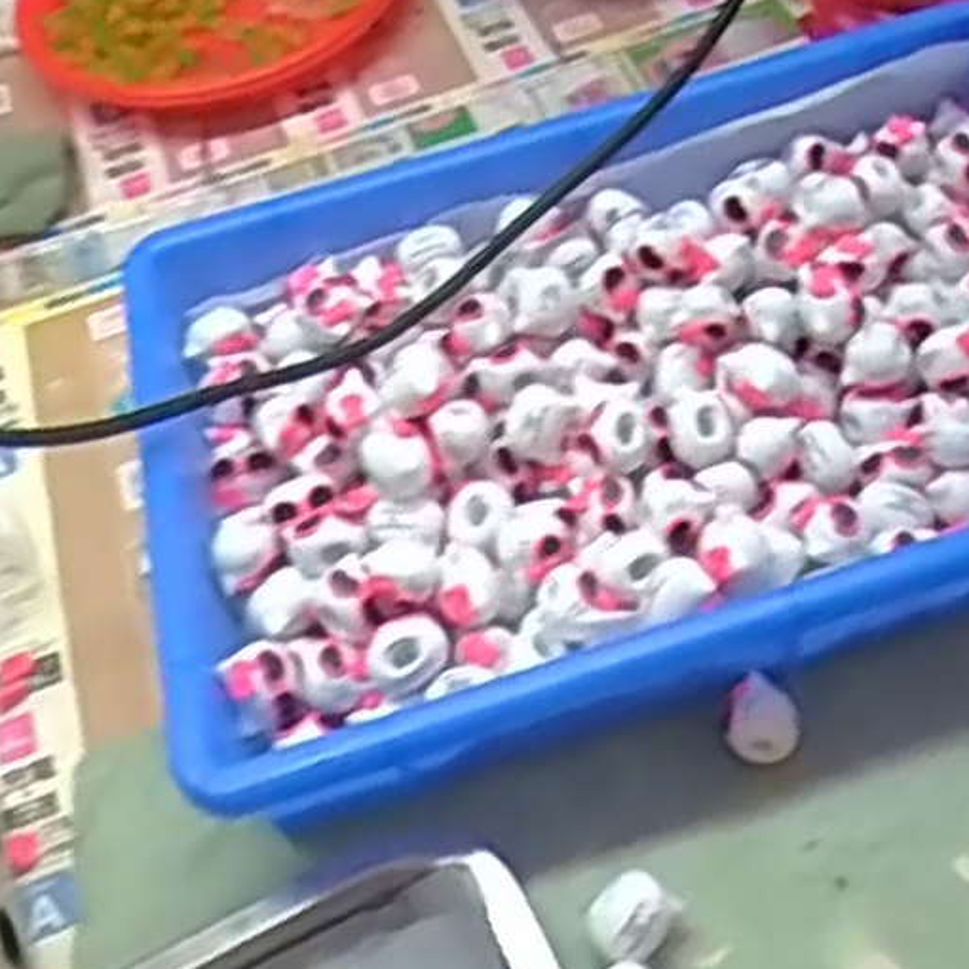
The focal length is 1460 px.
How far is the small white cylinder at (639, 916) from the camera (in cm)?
42.2
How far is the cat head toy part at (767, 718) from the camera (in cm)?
45.7
